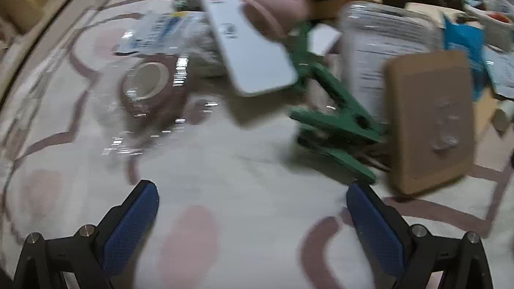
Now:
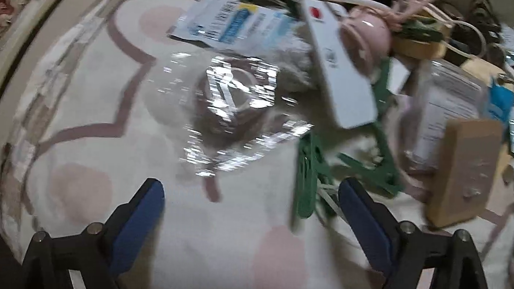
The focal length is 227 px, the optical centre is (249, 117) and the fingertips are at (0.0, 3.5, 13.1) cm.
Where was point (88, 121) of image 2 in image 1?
[50, 134]
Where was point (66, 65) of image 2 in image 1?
[36, 92]
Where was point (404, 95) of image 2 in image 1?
[334, 54]
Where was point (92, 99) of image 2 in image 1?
[54, 116]
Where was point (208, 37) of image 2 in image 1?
[144, 47]
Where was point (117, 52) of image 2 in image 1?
[74, 74]
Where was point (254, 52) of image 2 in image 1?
[177, 49]
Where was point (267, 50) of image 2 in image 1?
[180, 41]
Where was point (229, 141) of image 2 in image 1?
[142, 128]
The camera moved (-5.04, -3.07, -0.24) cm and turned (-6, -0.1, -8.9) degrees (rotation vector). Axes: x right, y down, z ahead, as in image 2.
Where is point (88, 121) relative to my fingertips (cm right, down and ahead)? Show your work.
In image 1: (50, 134)
Lens distortion: too large to triangulate
Estimated depth ~ 14.4 cm
Right of the camera ~ -12.6 cm
Down from the camera ~ 0.3 cm
From the fingertips = (right, down, depth) - fingertips = (-12.6, 0.3, 14.4) - (0.0, 3.5, 13.1) = (-12.6, -3.2, 1.3) cm
Is that point where the fingertips would close? no
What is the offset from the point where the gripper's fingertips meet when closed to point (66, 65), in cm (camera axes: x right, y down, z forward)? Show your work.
In image 1: (36, 92)
Lens distortion: too large to triangulate
Estimated depth ~ 16.7 cm
Right of the camera ~ -18.5 cm
Down from the camera ~ -5.3 cm
From the fingertips = (right, down, depth) - fingertips = (-18.5, -5.3, 16.7) - (0.0, 3.5, 13.1) = (-18.5, -8.8, 3.6) cm
Is that point where the fingertips would close? no
